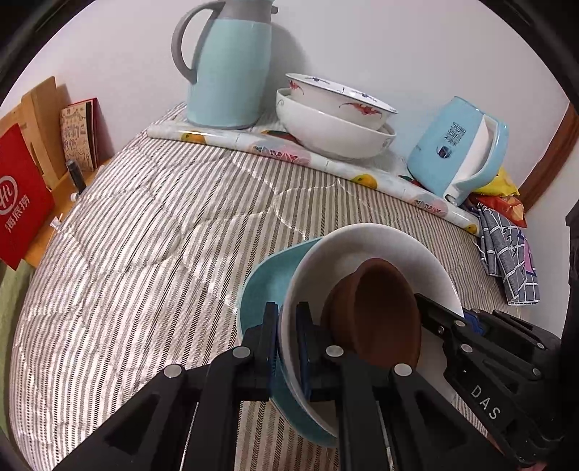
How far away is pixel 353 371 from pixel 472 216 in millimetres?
435

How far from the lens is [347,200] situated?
275 mm

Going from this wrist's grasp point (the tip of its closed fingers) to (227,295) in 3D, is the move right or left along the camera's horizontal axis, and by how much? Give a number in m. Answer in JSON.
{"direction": "left", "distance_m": 0.048}

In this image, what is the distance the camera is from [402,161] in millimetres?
407

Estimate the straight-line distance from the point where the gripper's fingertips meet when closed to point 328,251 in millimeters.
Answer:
44

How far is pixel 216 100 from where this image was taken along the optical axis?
0.26 meters

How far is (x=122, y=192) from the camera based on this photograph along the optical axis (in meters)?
0.21

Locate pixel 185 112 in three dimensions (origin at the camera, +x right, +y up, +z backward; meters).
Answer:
(-0.187, 0.258, -0.322)

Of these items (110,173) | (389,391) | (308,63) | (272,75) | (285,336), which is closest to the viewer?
(389,391)

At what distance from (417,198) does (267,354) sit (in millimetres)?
323

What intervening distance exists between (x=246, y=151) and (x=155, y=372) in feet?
0.90

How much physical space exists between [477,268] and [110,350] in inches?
19.79

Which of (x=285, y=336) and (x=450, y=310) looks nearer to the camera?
(x=285, y=336)

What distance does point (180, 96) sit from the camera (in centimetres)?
35.7

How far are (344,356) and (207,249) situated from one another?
157 millimetres

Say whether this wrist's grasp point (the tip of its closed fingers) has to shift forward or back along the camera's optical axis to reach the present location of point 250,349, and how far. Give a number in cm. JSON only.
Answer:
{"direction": "back", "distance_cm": 5.1}

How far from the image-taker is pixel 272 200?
247 mm

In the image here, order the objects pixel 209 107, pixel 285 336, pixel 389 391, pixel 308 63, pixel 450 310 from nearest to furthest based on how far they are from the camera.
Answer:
pixel 389 391 < pixel 285 336 < pixel 450 310 < pixel 209 107 < pixel 308 63

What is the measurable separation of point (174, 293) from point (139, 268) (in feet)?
0.15

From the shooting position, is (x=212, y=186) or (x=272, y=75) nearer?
(x=212, y=186)

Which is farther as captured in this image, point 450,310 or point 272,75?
point 272,75

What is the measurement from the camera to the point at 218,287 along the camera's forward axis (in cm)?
17.7

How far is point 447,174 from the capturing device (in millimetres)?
297

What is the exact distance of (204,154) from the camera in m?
0.27

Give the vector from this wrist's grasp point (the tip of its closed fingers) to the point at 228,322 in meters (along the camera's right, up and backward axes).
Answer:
(-0.044, -0.020, -0.034)

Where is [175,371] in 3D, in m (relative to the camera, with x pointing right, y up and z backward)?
(-0.039, -0.043, -0.064)

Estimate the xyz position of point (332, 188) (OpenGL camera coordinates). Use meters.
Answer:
(0.061, 0.084, -0.281)
